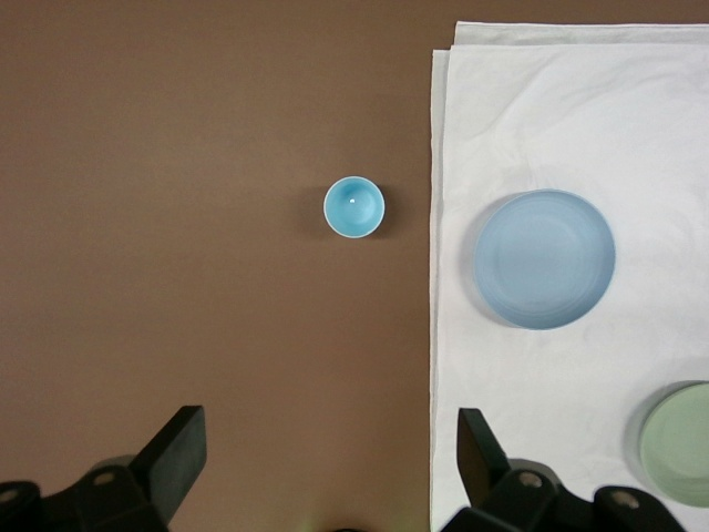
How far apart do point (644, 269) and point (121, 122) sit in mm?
788

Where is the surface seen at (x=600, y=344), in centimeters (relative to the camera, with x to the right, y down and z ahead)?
(36.1, 10.9, 63.3)

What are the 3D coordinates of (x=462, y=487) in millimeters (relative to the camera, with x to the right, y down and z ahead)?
(164, 340, 671)

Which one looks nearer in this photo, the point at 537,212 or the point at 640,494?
the point at 640,494

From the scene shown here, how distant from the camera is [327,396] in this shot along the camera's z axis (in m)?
0.663

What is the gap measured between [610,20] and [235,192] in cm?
56.7

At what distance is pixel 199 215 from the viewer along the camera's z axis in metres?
0.633

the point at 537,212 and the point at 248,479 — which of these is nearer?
the point at 537,212

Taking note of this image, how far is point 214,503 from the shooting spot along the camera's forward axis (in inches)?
27.47

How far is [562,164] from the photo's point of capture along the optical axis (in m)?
0.600

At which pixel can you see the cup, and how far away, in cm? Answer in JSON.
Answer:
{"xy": [355, 207], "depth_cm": 61.2}

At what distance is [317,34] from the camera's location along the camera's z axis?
59.0 centimetres

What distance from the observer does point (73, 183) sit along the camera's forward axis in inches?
24.93

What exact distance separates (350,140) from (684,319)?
0.553 meters

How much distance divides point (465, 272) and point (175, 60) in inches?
20.19

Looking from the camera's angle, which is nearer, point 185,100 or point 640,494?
point 640,494

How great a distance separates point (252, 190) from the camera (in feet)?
2.052

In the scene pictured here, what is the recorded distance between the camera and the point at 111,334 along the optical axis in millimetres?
664
